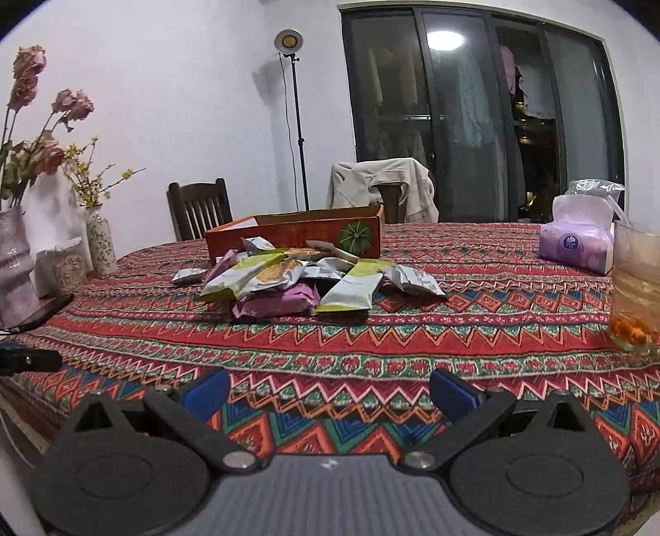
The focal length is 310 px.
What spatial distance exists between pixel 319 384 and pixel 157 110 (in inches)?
49.42

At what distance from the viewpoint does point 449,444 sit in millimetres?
61

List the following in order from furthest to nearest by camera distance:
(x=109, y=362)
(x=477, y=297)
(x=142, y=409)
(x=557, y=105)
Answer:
1. (x=557, y=105)
2. (x=477, y=297)
3. (x=109, y=362)
4. (x=142, y=409)

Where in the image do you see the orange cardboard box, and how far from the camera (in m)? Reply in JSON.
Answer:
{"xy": [297, 237], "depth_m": 0.512}

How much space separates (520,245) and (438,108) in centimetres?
183.6

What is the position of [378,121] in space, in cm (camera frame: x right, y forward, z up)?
(34.8, 198.1, 129.8)

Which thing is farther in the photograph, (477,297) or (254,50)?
(254,50)

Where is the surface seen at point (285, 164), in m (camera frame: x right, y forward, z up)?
(-0.332, 2.052, 0.963)

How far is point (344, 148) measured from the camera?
195.9 cm

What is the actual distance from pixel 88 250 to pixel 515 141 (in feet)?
8.178

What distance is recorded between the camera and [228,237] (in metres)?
0.532

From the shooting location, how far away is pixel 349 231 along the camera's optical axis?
493 millimetres

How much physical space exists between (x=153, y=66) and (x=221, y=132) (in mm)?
578

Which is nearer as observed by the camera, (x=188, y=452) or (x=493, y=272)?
(x=188, y=452)

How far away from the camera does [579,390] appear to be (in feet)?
0.488

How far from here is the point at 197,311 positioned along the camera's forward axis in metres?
0.356

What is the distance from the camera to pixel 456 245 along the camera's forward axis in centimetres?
53.1

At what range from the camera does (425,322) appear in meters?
0.273
